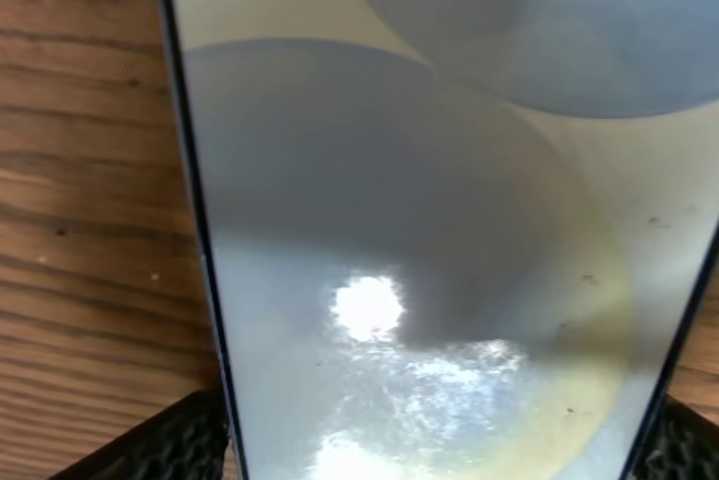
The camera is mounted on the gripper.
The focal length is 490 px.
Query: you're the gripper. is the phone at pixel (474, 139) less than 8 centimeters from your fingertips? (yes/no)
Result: Yes
